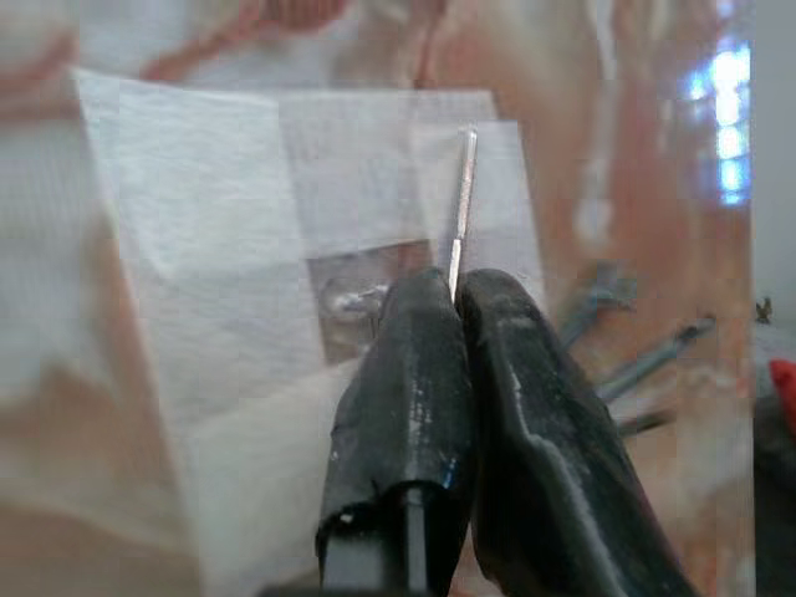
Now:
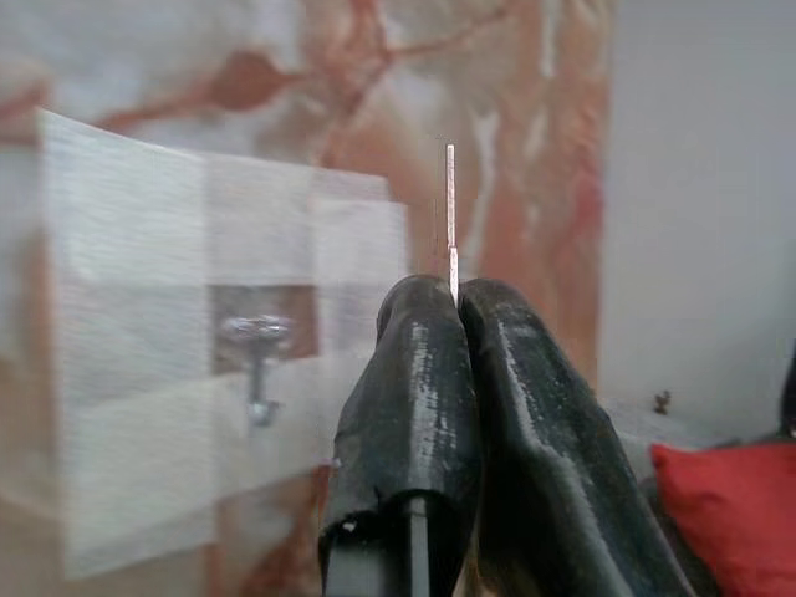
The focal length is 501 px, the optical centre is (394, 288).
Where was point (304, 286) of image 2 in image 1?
[412, 243]
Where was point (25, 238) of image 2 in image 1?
[87, 236]
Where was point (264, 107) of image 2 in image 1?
[335, 22]
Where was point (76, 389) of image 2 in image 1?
[180, 407]
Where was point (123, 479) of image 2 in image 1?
[250, 499]
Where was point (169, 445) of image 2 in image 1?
[293, 454]
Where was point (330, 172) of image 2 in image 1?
[425, 94]
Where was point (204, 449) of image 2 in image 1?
hidden
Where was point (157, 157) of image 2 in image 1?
[220, 108]
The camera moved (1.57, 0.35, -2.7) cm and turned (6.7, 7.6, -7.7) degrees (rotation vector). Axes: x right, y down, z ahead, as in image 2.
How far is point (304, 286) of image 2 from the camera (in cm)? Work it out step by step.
Match in image 1: (412, 243)
Lens distortion: small
With the camera's turn undone = (412, 243) rotated by (-6.7, -7.6, 7.7) degrees = (348, 300)
Shift in x = 348 - 304 = 44 px
Pixels from centre = 348 - 394 = -46 px
Depth = (focal length × move right - pixels from centre × move ahead) / shift = (501 × 1.57 - (-46) × (-2.7)) / 44 = (786.57 - 124.2) / 44 = 662.37 / 44 = 15.1 cm
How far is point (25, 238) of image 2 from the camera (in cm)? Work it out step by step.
Match in image 1: (87, 236)
Lens distortion: small
With the camera's turn undone = (87, 236) rotated by (-6.7, -7.6, 7.7) degrees = (-2, 244)
Shift in x = -2 - 25 = -27 px
Pixels from centre = -2 - 394 = -396 px
Depth = (focal length × move right - pixels from centre × move ahead) / shift = (501 × 1.57 - (-396) × (-2.7)) / (-27) = (786.57 - 1069.2) / (-27) = -282.63 / (-27) = 10.5 cm
